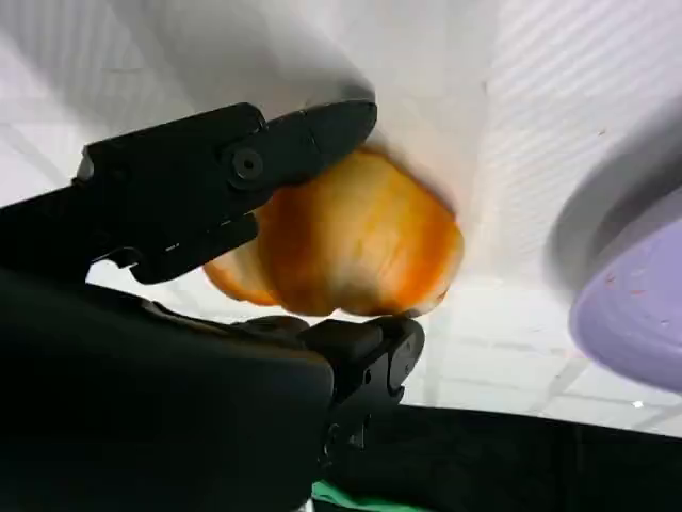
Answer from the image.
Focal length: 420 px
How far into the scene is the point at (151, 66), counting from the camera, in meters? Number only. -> 0.131
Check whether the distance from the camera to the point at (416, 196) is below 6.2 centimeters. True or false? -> False.
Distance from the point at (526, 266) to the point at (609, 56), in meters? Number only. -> 0.099
